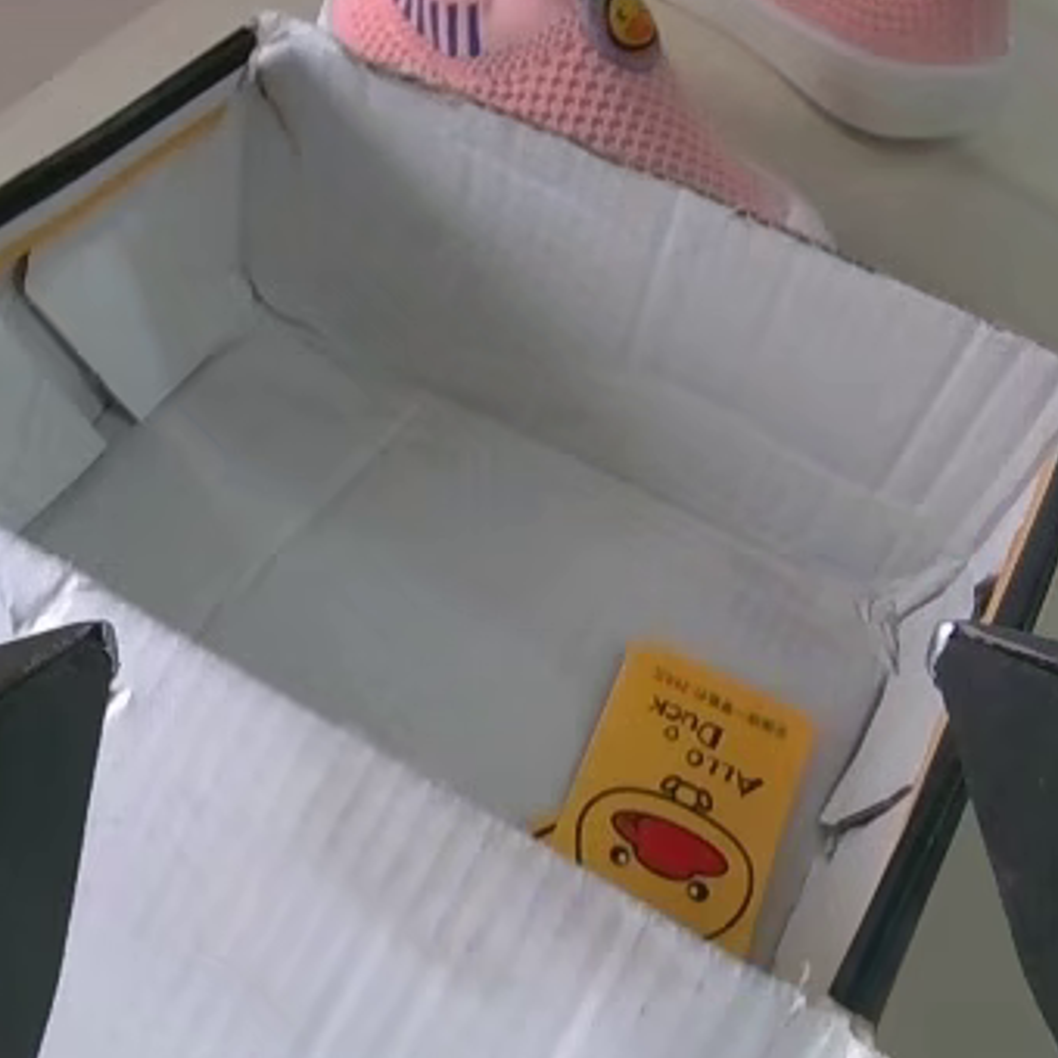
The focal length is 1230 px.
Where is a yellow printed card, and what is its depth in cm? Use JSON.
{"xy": [692, 767], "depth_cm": 22.3}
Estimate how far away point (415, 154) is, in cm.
23.7
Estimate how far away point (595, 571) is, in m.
0.249
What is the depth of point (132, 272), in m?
0.239
